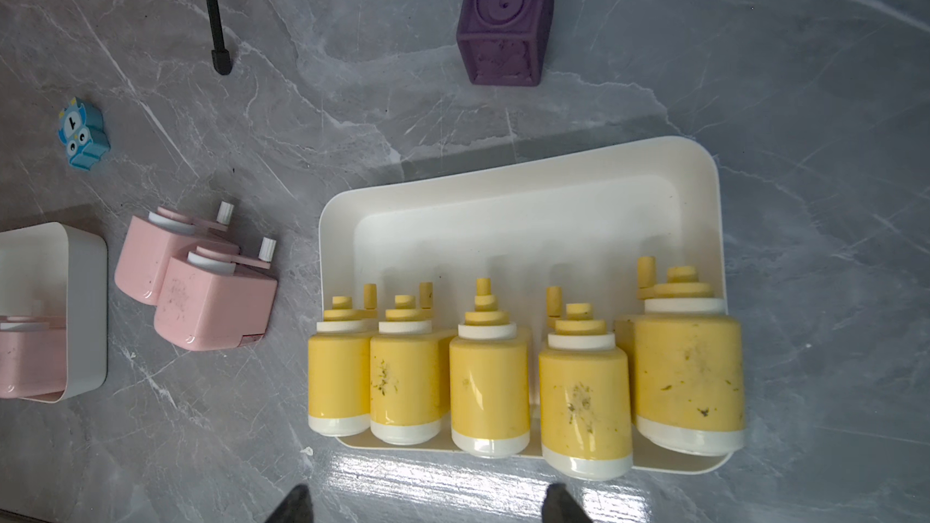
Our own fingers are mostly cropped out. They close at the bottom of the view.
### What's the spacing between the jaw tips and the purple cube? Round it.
~28cm

